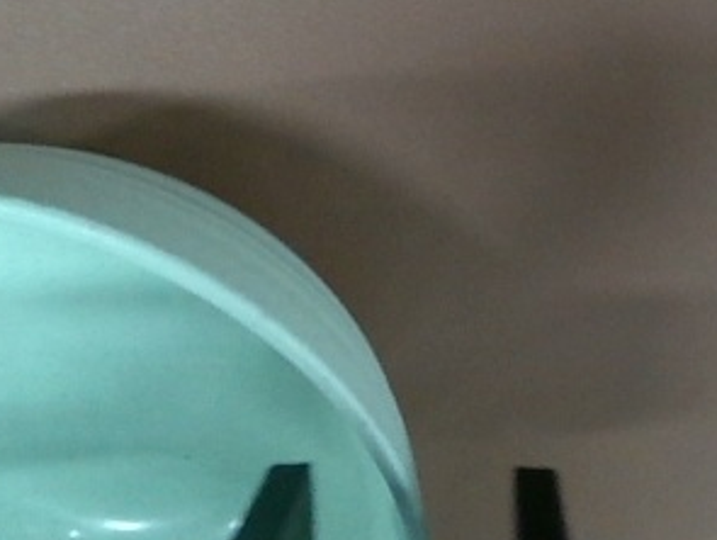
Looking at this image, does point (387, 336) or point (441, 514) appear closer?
point (387, 336)

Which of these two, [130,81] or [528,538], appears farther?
[130,81]

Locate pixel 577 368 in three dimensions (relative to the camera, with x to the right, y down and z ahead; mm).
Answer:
(45, 20, 191)

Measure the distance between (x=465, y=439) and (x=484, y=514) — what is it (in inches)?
0.87

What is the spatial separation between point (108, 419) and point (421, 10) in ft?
0.338

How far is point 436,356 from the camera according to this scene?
7.60 inches

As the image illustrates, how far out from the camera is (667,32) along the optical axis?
15.2 centimetres

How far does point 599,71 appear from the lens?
6.21 inches

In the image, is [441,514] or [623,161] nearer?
[623,161]

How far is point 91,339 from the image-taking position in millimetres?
189

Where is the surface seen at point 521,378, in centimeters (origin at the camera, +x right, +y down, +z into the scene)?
(3.4, 2.2, 19.4)

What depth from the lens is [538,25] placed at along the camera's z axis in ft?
0.508

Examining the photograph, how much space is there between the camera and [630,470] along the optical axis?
203 mm

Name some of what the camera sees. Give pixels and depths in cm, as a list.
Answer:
- bowl (10, 419): 19.9 cm

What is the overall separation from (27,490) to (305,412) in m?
0.061

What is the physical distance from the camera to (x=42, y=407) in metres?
0.198

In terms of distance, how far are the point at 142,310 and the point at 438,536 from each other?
0.282 feet

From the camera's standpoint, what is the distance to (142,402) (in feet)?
0.640
